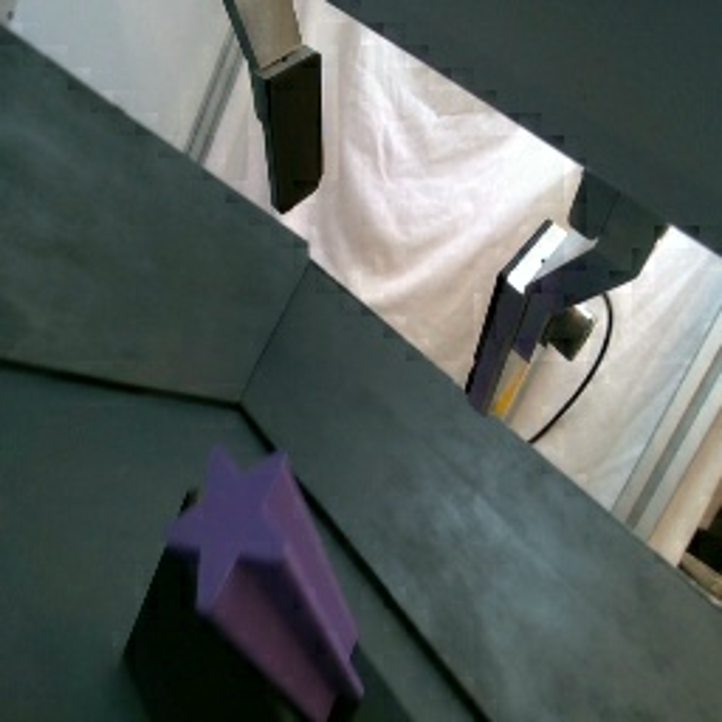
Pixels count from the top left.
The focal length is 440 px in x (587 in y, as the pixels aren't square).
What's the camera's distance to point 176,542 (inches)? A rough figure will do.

6 in.

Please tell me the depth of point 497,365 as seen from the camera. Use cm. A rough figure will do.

12 cm.

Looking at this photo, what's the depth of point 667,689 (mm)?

343 mm.

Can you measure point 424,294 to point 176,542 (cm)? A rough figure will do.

54 cm.

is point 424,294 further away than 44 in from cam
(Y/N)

N.

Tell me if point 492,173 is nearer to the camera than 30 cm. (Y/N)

N.

